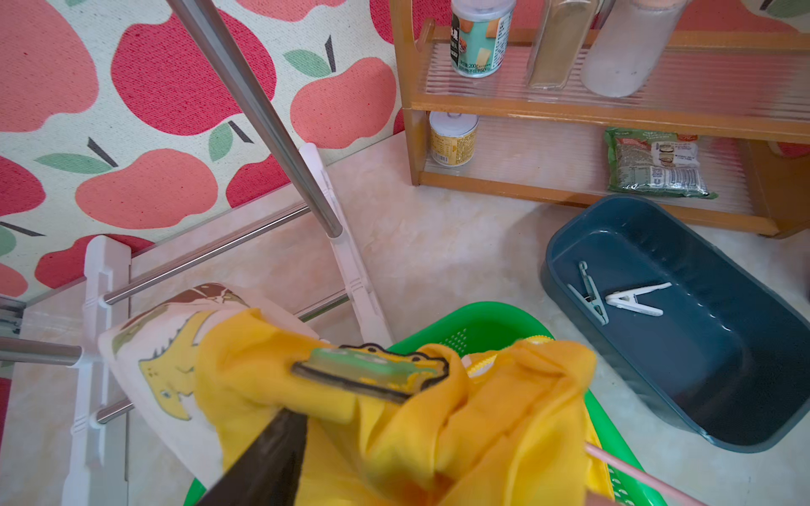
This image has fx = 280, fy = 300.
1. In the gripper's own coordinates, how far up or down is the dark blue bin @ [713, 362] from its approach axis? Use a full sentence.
In the gripper's own frame, the vertical correction needed to align with the dark blue bin @ [713, 362] is 6.7 in down.
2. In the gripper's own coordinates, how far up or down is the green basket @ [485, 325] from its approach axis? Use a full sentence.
For the arm to point straight at the green basket @ [485, 325], its up/down shift in the gripper frame is 4.5 in down.
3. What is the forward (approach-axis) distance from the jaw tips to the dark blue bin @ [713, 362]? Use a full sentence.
The forward offset of the dark blue bin @ [713, 362] from the gripper's fingertips along the gripper's axis is 6.8 in.
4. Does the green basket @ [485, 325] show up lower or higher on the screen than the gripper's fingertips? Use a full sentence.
The green basket @ [485, 325] is higher in the image.
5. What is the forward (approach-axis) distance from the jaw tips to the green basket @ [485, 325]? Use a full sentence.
The forward offset of the green basket @ [485, 325] from the gripper's fingertips along the gripper's axis is 6.6 in.
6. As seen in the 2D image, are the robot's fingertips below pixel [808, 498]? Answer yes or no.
No.
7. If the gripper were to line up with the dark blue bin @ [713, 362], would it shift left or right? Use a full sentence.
In this image, the dark blue bin @ [713, 362] sits on the gripper's right.
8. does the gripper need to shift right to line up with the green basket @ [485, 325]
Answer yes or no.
Yes.
